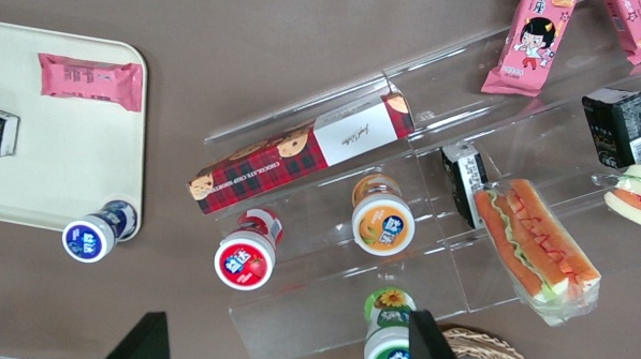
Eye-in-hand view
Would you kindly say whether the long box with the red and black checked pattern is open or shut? The long checked box appears to be shut.
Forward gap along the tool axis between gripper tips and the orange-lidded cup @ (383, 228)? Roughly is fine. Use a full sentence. The gripper's remaining advance to be level with the orange-lidded cup @ (383, 228) is 21 centimeters.
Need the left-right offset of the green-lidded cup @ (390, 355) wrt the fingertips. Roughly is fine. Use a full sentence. The lateral shift required before the jaws line up with the green-lidded cup @ (390, 355) is 7 centimeters to the right.
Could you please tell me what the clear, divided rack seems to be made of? Clear plastic
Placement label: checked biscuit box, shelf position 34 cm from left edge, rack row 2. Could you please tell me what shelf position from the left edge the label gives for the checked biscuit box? The label gives a shelf position of 34 cm from the left edge.
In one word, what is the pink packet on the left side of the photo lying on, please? Tray
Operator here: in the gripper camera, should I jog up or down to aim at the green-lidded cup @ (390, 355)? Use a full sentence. In the wrist camera frame, the gripper points at the green-lidded cup @ (390, 355) by going down.
